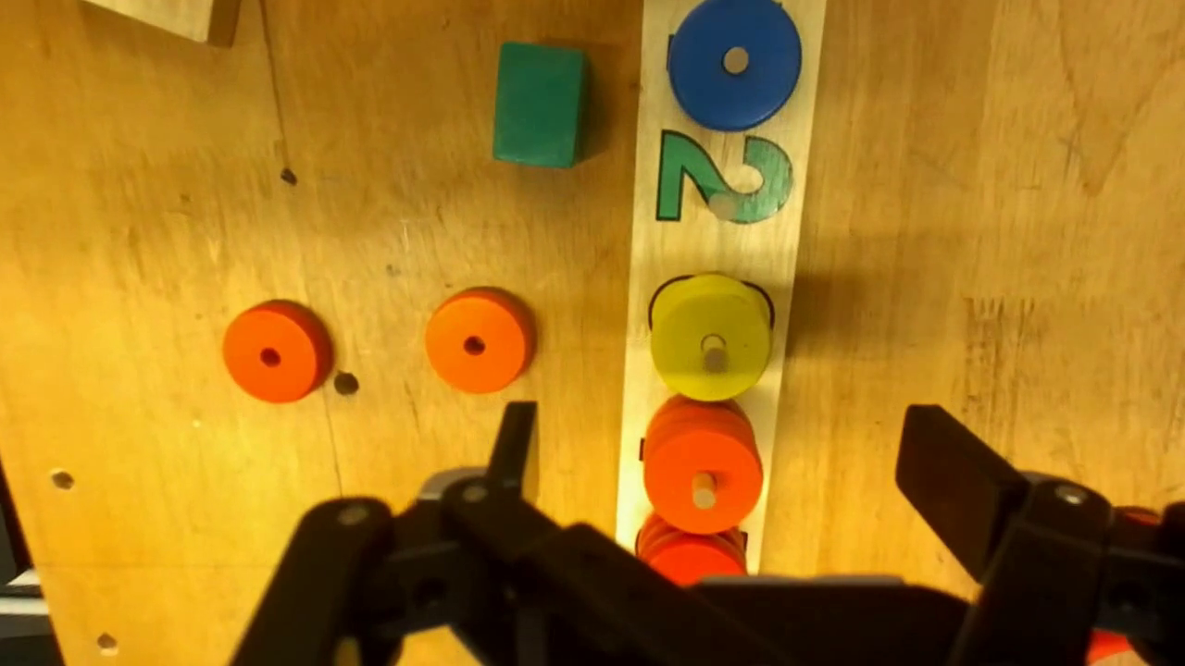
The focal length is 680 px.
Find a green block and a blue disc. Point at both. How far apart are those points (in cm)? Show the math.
Green block: pixel (541, 70), depth ~ 18.6 cm
Blue disc: pixel (729, 103), depth ~ 20.1 cm
Difference in the image plane ~ 5.5 cm
Depth difference = 20.1 - 18.6 = 1.5 cm
Distance = sqrt(difference in the image plane**2 + depth difference**2) = sqrt(5.5**2 + 1.5**2) = 5.7 cm
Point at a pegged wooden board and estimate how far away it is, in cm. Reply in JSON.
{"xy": [689, 243], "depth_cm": 22.8}
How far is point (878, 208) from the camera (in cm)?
22.2
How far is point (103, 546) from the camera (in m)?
0.285
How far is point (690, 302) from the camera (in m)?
0.208
